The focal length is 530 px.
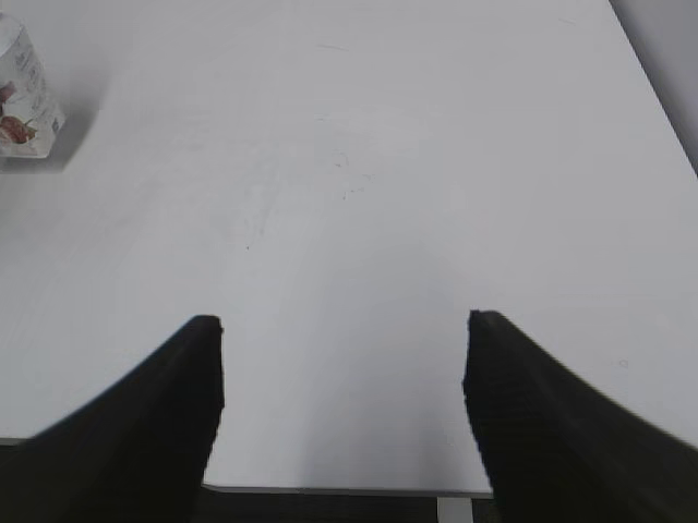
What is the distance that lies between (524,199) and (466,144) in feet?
0.257

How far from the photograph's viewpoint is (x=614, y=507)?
0.061 m

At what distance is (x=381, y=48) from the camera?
0.581 metres

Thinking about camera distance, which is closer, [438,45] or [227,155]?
[227,155]

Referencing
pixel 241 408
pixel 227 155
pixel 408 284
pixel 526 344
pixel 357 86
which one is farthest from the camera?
pixel 357 86

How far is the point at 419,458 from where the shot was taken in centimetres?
32.9

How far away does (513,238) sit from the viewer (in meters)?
0.432

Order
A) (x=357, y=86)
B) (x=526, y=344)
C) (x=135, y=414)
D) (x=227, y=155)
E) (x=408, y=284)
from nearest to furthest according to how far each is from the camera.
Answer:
(x=135, y=414) < (x=526, y=344) < (x=408, y=284) < (x=227, y=155) < (x=357, y=86)

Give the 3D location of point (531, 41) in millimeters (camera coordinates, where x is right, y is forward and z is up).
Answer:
(199, 595, 221)

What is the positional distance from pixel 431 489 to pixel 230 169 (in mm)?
300

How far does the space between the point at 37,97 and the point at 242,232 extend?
182mm

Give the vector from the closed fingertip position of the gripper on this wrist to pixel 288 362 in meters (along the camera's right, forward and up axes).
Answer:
(-0.042, 0.242, -0.056)

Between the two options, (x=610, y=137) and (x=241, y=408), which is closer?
(x=241, y=408)

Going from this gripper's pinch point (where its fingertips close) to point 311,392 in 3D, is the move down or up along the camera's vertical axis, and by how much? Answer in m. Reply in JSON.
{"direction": "down", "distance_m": 0.074}

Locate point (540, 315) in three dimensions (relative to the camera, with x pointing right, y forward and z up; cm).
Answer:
(13.7, 39.0, -5.4)

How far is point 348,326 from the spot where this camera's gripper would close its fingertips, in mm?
261

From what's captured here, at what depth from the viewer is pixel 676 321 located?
39.1 centimetres

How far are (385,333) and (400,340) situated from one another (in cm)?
1.2

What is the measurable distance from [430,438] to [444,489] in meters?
0.030

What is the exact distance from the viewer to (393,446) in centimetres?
33.2

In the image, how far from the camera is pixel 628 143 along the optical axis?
50.2 cm

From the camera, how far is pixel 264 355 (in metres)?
0.366

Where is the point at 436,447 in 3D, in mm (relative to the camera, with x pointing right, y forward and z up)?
(53, 333, -128)

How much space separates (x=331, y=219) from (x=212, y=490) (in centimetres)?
21.4

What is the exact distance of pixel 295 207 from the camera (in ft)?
1.458

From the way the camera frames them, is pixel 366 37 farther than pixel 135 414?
Yes

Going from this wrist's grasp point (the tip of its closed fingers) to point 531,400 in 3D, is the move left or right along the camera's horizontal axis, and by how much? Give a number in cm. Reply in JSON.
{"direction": "right", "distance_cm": 3.0}
